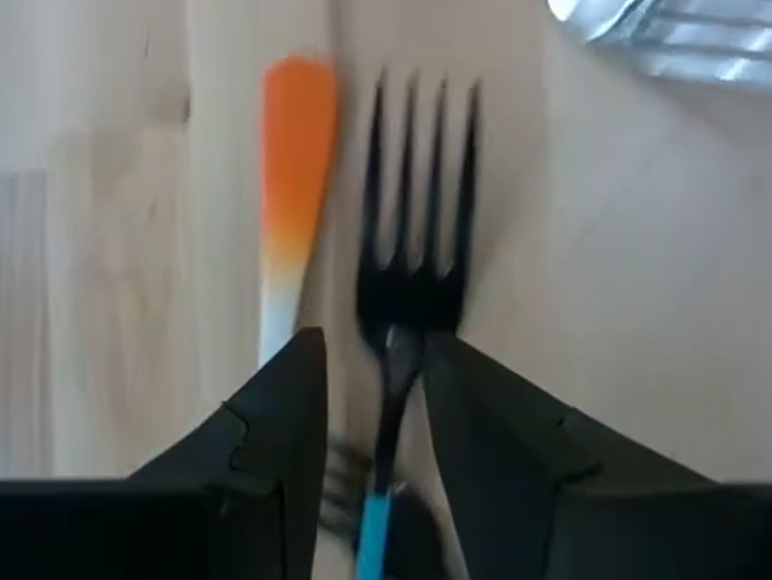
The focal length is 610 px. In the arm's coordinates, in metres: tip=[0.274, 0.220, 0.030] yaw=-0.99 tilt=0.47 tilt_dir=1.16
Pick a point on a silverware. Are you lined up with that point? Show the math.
Silverware: at (709, 17)
Spot straight below the gripper: (406, 335)
Error right in the image ≈ 0.068 m
Error up in the image ≈ 0.070 m
Image right, in the arm's axes = (cos(yaw), sin(yaw)) = (cos(-0.99), sin(-0.99)) = (0.549, -0.836)
Image up, in the arm's axes = (-sin(yaw), cos(yaw)) = (0.836, 0.549)
Move = error right × image right + error up × image up = 0.068 × (0.549, -0.836) + 0.070 × (0.836, 0.549) = (0.096, -0.018) m
Target = tip + move = (0.274, 0.220) + (0.096, -0.018) = (0.370, 0.202) m
Distance to move = √(0.096² + (-0.018)²) = 0.098 m
Lined up (within 0.02 m)? 0.098 ≥ 0.02, so no
